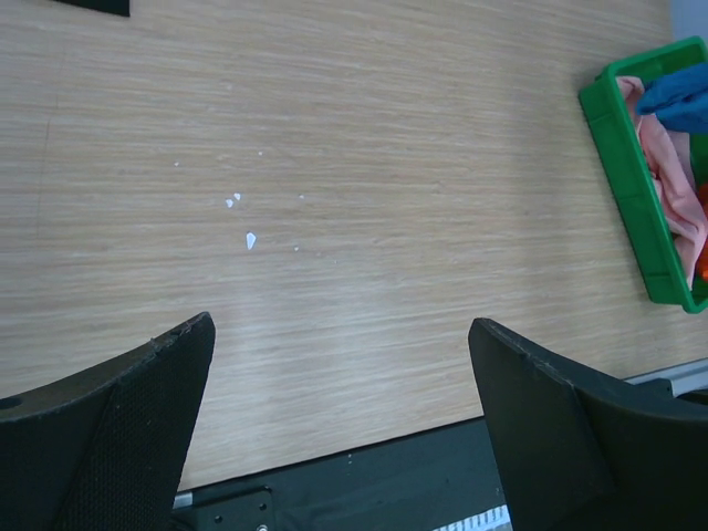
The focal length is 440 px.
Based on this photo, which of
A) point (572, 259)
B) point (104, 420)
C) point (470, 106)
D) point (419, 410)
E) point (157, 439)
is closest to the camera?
point (104, 420)

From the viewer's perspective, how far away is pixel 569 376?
89 millimetres

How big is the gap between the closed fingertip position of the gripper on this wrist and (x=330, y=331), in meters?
0.31

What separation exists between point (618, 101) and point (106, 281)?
650 millimetres

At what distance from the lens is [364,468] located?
0.45m

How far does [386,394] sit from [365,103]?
325 millimetres

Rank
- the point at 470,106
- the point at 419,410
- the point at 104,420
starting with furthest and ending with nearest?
the point at 470,106
the point at 419,410
the point at 104,420

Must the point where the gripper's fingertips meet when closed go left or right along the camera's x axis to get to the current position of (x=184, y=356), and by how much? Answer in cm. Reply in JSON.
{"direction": "left", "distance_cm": 4.4}

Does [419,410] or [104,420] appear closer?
[104,420]

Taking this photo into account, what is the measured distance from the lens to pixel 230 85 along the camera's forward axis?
0.43 metres

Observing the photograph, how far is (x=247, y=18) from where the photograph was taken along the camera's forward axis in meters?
0.45

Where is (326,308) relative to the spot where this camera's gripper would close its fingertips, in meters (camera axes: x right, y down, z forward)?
(-0.026, 0.024, 0.304)

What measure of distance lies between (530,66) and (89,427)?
26.63 inches

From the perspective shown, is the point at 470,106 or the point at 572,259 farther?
the point at 572,259

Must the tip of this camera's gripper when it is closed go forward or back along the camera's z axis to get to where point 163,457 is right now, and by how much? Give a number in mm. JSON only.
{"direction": "back", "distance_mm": 44}

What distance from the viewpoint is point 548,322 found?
57.3 centimetres

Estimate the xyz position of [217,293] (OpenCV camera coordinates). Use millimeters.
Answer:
(-130, 24, 410)

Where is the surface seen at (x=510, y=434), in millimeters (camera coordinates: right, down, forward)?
(41, 43, 113)

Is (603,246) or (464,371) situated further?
(603,246)

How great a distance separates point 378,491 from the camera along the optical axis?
1.492ft

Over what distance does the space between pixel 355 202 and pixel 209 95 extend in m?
0.18

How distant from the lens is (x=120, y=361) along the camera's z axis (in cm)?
10.0

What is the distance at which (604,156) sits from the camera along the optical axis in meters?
0.63

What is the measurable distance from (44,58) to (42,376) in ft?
0.89

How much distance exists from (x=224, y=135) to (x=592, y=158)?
523 mm

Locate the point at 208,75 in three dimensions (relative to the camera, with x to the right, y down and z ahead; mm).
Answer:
(-144, -189, 424)

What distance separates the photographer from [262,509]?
1.331ft
